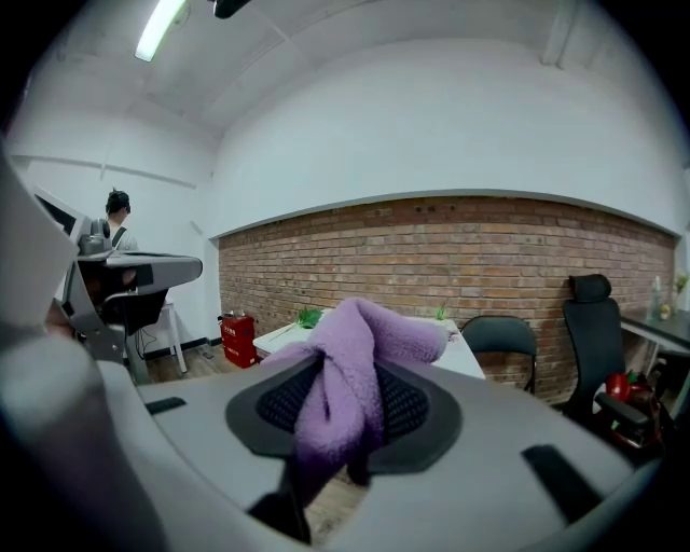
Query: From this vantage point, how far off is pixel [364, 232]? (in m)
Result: 1.003 m
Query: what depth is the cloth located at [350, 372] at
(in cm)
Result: 8.9 cm
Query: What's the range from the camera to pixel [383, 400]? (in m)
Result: 0.086 m
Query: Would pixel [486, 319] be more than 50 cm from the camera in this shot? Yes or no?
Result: yes
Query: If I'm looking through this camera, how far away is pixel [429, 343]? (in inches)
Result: 4.3 in
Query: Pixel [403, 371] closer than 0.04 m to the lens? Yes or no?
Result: no
